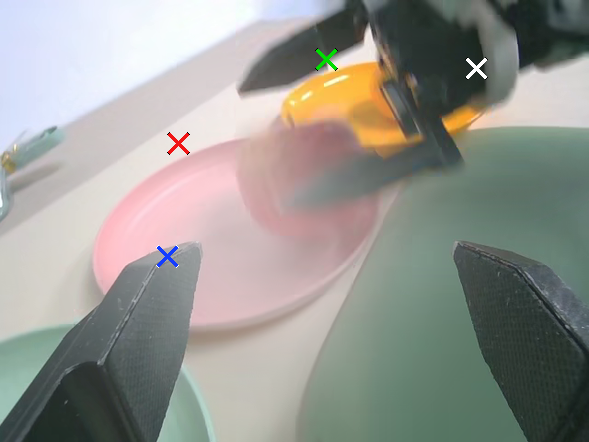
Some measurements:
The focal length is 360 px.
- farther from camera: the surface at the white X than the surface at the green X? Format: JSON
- {"result": false}
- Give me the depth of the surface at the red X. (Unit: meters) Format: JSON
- {"result_m": 0.409}
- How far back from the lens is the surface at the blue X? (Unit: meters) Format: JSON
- {"result_m": 0.083}
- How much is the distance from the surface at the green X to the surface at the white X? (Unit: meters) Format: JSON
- {"result_m": 0.091}
